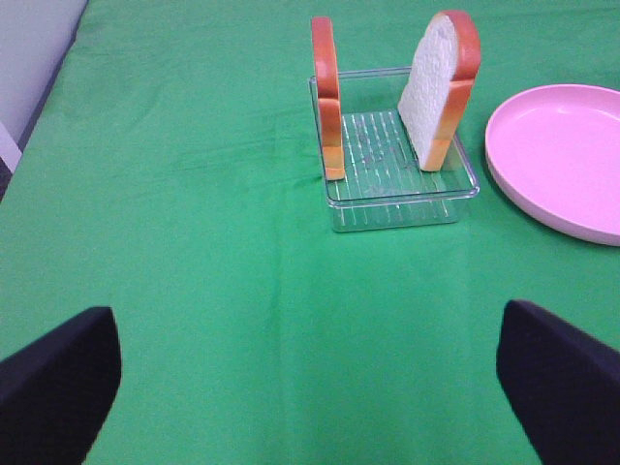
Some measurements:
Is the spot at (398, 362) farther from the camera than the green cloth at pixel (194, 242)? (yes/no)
No
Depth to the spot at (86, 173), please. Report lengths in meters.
Approx. 0.513 meters
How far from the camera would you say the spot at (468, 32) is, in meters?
Approx. 0.413 meters
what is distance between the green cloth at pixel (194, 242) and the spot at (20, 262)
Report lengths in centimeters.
Approx. 15.7 centimeters
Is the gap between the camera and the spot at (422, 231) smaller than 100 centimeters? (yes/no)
Yes
